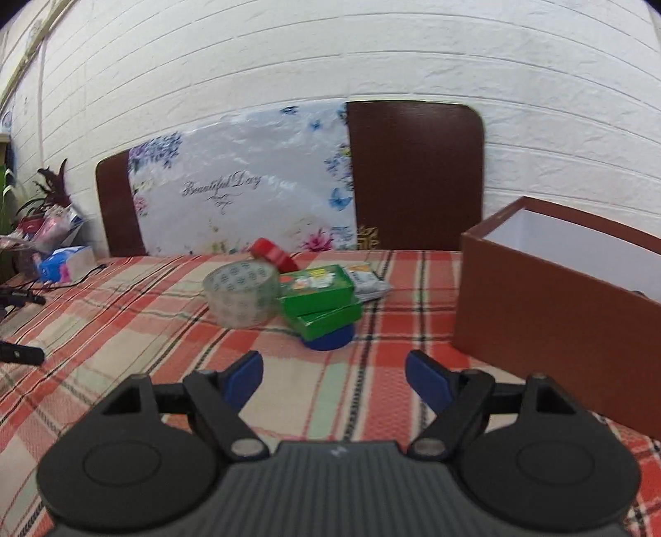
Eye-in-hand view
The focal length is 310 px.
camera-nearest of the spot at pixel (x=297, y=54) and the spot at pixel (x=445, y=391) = spot at pixel (x=445, y=391)
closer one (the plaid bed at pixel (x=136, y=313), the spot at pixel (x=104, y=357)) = spot at pixel (x=104, y=357)
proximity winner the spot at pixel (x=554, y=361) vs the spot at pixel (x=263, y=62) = spot at pixel (x=554, y=361)
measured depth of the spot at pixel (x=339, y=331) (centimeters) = 27.3
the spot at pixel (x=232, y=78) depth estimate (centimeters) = 42.6
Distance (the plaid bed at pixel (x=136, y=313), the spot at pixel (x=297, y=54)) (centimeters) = 46.2
